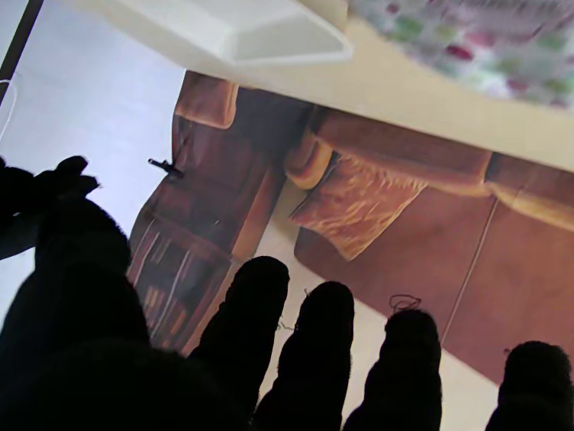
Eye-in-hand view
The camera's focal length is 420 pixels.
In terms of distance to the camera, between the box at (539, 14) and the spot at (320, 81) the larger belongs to the spot at (320, 81).
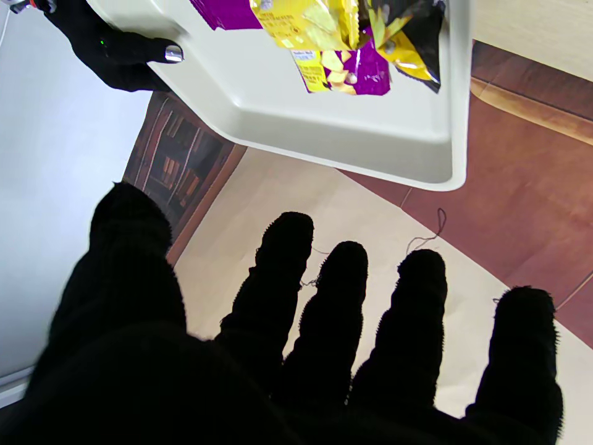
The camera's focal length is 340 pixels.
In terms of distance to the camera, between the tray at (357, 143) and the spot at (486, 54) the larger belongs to the spot at (486, 54).
